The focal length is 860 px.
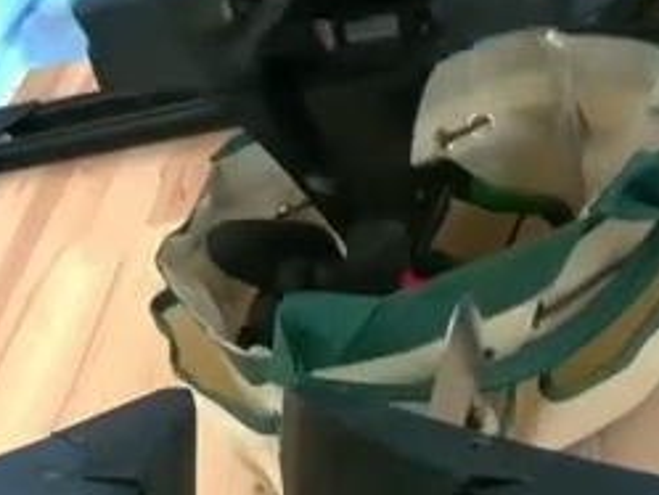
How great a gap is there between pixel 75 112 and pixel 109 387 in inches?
12.75

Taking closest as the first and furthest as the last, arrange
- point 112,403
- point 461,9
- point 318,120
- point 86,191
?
point 461,9 < point 318,120 < point 112,403 < point 86,191

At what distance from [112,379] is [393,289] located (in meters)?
0.242

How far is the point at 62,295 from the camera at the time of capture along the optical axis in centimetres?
55.8

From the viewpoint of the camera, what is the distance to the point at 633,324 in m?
0.310

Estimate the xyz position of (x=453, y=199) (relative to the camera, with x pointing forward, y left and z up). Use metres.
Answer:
(0.354, -0.047, 0.018)

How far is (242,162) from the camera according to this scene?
339mm

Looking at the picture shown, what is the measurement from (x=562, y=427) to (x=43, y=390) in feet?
0.999

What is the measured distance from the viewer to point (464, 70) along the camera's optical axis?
1.239ft

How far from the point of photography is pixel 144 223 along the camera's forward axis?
598 mm

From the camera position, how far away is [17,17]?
11.514ft

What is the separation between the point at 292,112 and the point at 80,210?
38.5 cm

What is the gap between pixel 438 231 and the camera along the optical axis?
0.332 m

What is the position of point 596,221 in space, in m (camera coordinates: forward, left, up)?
(0.296, -0.083, 0.008)

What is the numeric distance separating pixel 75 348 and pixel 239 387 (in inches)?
9.87

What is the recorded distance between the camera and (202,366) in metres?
0.315

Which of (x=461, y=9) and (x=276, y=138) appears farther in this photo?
(x=276, y=138)

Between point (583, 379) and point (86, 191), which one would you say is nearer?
point (583, 379)

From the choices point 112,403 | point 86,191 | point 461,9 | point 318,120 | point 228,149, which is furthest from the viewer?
point 86,191

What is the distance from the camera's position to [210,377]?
31.5 cm

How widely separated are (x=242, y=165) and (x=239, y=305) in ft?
0.192

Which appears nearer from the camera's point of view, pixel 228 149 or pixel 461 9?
pixel 461 9

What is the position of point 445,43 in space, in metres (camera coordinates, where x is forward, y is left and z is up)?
(0.269, -0.033, 0.061)
